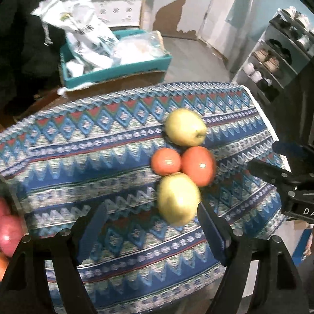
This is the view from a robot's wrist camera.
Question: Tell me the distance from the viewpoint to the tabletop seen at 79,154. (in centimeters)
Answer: 22.9

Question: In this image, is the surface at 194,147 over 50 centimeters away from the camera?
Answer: no

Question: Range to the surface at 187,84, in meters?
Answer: 0.327

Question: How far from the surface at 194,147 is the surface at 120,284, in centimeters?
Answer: 24.8

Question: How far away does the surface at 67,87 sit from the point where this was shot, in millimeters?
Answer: 332

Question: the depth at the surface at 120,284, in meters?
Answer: 0.157

